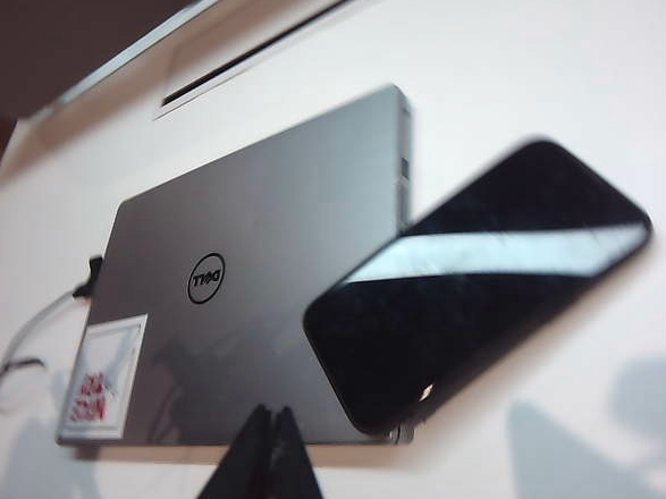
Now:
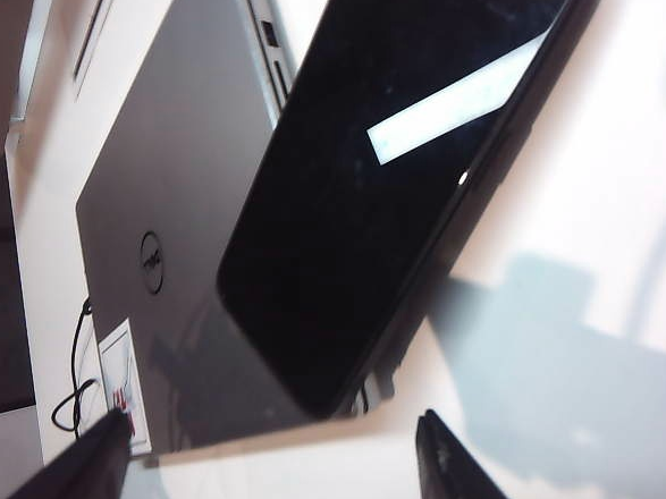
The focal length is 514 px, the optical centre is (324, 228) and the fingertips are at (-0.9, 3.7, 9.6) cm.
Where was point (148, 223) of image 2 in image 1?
[217, 247]
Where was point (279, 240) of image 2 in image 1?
[377, 303]
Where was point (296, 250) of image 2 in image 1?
[390, 313]
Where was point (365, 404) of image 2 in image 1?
[398, 436]
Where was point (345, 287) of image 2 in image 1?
[424, 349]
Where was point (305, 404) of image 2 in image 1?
[358, 420]
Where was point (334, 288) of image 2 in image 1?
[414, 347]
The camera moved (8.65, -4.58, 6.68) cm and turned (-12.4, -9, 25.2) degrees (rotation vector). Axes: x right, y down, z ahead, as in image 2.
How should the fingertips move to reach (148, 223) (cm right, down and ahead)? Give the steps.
Match in image 1: (217, 247)
Lens distortion: small
Corrected for the turn = (217, 247) rotated by (12.4, 9, -25.2) degrees = (290, 165)
Shift in x = 290 - 148 = 142 px
Pixels from centre = 290 - 324 = -34 px
Depth = (focal length · move right - pixels from centre · move ahead) / shift = (514 · 8.65 - (-34) · 6.68) / 142 = (4446.1 - (-227.12)) / 142 = 4673.22 / 142 = 32.9 cm
Right of the camera = (x - centre x) · depth / focal length = (148 - 324) · 32.9 / 514 = -11.3 cm
Down from the camera = (y - centre y) · depth / focal length = (223 - 228) · 32.9 / 514 = -0.3 cm
From the fingertips = (right, down, depth) - fingertips = (-11.3, -0.3, 32.9) - (-0.9, 3.7, 9.6) = (-10.4, -4.0, 23.3) cm
Between the fingers? no
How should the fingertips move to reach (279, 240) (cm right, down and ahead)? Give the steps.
Match in image 1: (377, 303)
Lens distortion: small
Corrected for the turn = (377, 303) rotated by (12.4, 9, -25.2) degrees = (462, 147)
Shift in x = 462 - 279 = 183 px
Pixels from centre = 462 - 324 = 138 px
Depth = (focal length · move right - pixels from centre · move ahead) / shift = (514 · 8.65 - 138 · 6.68) / 183 = (4446.1 - 921.84) / 183 = 3524.26 / 183 = 19.3 cm
Right of the camera = (x - centre x) · depth / focal length = (279 - 324) · 19.3 / 514 = -1.7 cm
Down from the camera = (y - centre y) · depth / focal length = (240 - 228) · 19.3 / 514 = 0.5 cm
From the fingertips = (right, down, depth) - fingertips = (-1.7, 0.5, 19.3) - (-0.9, 3.7, 9.6) = (-0.8, -3.2, 9.7) cm
Between the fingers? no
